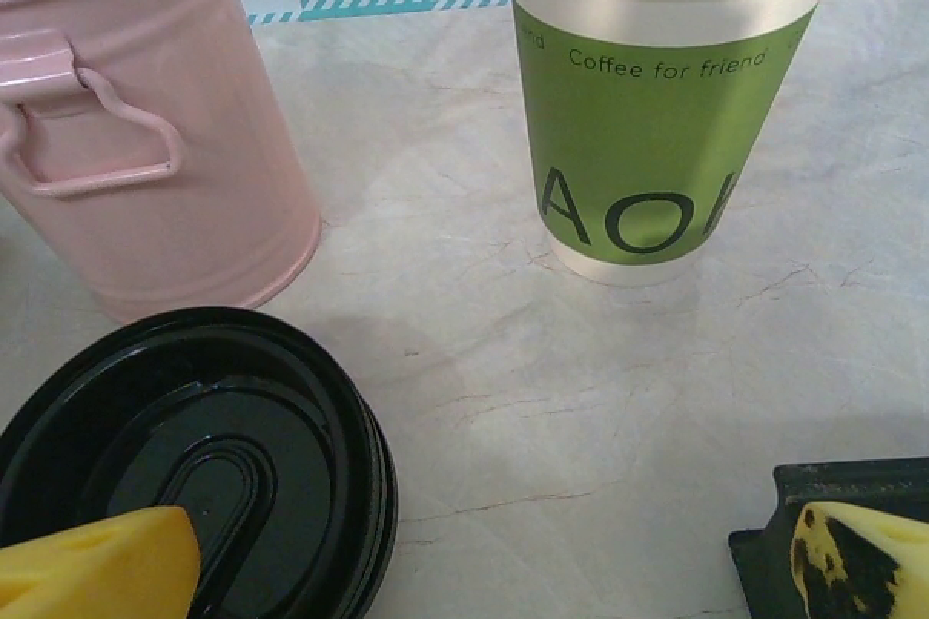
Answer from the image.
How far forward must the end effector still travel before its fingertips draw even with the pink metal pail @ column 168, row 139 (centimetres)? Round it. 9
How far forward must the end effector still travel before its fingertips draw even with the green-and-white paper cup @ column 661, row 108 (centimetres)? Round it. 9
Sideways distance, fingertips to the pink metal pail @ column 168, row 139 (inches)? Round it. 3 to the left
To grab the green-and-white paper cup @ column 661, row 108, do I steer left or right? right
